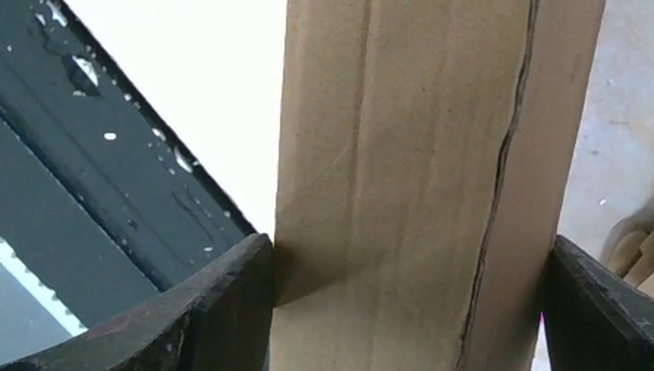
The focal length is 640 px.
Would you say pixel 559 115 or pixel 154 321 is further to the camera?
pixel 559 115

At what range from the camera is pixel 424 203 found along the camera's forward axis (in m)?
0.128

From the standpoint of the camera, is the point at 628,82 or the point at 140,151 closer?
the point at 628,82

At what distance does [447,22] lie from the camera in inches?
4.55

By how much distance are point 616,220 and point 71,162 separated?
11.35 inches

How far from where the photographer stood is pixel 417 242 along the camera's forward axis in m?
0.132

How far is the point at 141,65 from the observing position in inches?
13.15

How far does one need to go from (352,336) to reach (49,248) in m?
0.281

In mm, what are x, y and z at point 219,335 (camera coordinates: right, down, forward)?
(-17, 24, 106)

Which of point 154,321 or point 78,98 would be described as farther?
point 78,98

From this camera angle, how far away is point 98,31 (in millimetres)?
332

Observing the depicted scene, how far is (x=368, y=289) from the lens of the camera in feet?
0.459

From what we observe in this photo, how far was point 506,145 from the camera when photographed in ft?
0.389

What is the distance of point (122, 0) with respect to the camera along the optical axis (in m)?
0.324

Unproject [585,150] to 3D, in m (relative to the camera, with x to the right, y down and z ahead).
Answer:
(0.128, -0.017, 0.300)

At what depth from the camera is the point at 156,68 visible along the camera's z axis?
0.333m

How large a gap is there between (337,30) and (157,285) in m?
0.279

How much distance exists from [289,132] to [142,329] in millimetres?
56

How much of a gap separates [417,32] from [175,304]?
64 millimetres

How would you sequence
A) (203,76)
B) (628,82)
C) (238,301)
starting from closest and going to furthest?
(238,301), (628,82), (203,76)

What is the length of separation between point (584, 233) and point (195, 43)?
0.721ft

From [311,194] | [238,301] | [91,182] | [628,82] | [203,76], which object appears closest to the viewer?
[238,301]

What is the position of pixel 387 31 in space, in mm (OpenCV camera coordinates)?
(12, -30, 121)
